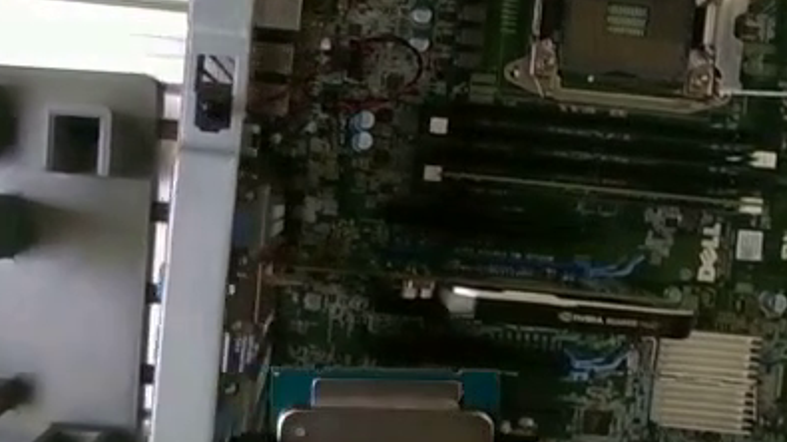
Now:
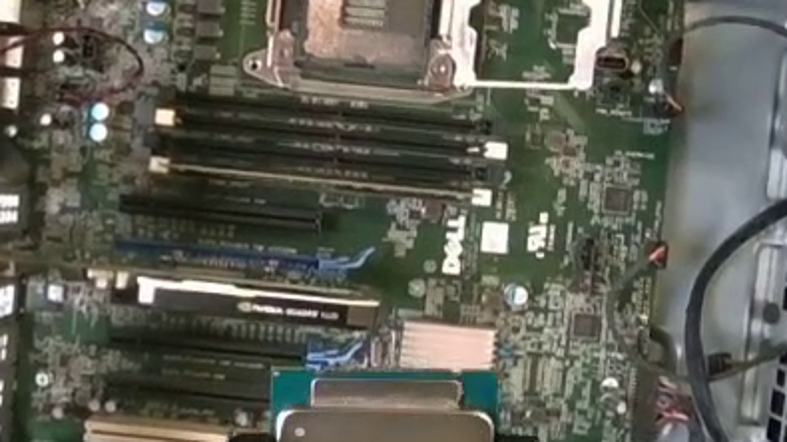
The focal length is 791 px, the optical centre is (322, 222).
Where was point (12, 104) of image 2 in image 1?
[283, 112]
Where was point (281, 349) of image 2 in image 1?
[538, 356]
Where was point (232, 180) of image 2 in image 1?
[492, 188]
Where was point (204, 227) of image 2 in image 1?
[461, 236]
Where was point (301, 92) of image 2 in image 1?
[561, 101]
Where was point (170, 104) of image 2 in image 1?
[444, 112]
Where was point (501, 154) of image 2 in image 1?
[770, 163]
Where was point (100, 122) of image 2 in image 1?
[366, 130]
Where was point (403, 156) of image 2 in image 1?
[662, 164]
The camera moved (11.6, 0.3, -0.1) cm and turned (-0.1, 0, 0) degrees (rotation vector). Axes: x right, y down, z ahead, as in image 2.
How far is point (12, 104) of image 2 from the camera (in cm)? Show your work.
Match in image 1: (283, 112)
Lens distortion: small
Corrected for the turn = (283, 112) rotated by (0.1, 0, 0) degrees = (283, 111)
Parallax in x = 283 − 12 = 271 px
Pixels from centre = 283 − 322 = -39 px
Depth = (focal length × move right − pixels from centre × move ahead) ÷ parallax = (791 × 11.6 − (-39) × (-0.1)) ÷ 271 = (9175.6 − 3.9) ÷ 271 = 9171.7 ÷ 271 = 33.8 cm
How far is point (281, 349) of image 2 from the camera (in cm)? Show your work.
Match in image 1: (538, 356)
Lens distortion: small
Corrected for the turn = (538, 356) rotated by (0.1, 0, 0) degrees = (538, 355)
Parallax in x = 538 − 281 = 257 px
Pixels from centre = 538 − 322 = 216 px
Depth = (focal length × move right − pixels from centre × move ahead) ÷ parallax = (791 × 11.6 − 216 × (-0.1)) ÷ 257 = (9175.6 − (-21.6)) ÷ 257 = 9197.2 ÷ 257 = 35.8 cm
